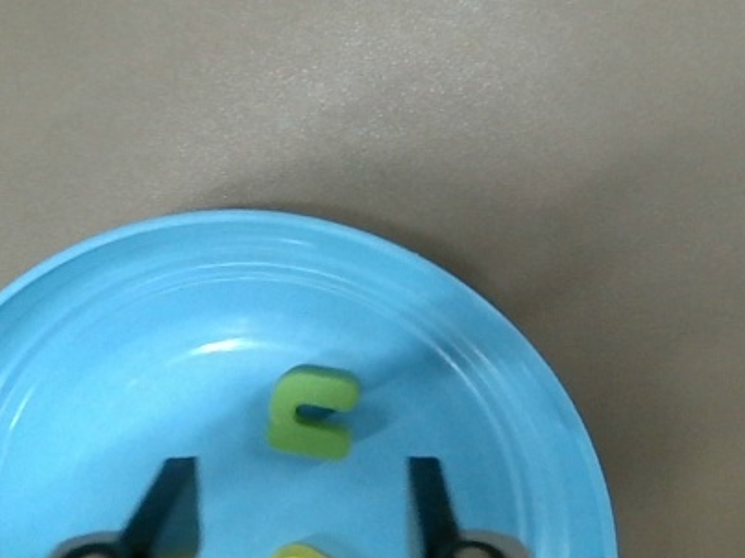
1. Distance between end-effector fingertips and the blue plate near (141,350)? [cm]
6.7 centimeters
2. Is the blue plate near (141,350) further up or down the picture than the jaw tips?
up
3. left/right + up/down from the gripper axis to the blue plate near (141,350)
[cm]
left by 4.8 centimeters and up by 2.3 centimeters
